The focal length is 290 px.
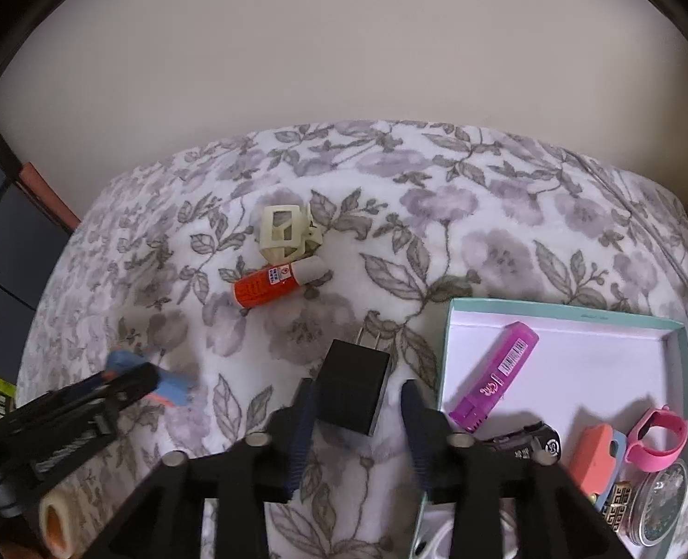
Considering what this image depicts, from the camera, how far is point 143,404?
0.671 ft

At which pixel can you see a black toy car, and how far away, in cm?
(531, 441), 11.1 cm

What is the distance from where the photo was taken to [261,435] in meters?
0.08

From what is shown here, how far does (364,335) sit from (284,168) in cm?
23.2

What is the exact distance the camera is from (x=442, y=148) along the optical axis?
0.923ft

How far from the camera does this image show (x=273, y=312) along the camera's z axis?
222 millimetres

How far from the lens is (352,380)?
15.2cm

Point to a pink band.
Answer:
(659, 439)

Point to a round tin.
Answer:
(666,499)

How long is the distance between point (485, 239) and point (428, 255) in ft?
0.17

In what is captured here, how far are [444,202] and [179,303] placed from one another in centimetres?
27.1

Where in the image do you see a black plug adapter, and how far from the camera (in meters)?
[353,393], 0.148 meters

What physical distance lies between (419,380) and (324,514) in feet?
0.36

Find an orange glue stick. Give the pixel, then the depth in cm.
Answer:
[277, 282], 21.5 cm

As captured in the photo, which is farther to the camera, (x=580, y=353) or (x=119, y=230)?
(x=119, y=230)

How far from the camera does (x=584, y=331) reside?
15.1cm

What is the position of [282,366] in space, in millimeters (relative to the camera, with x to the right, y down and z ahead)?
(-45, 62, 197)

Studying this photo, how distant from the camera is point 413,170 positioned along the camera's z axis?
0.27 meters

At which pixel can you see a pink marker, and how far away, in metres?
[494,370], 0.151 metres

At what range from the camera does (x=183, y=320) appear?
0.790 ft

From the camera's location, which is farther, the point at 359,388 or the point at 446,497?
the point at 359,388

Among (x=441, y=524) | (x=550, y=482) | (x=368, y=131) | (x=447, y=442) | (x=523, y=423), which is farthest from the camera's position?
(x=368, y=131)

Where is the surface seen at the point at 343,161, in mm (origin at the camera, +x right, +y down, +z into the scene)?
(-1, -131, 299)
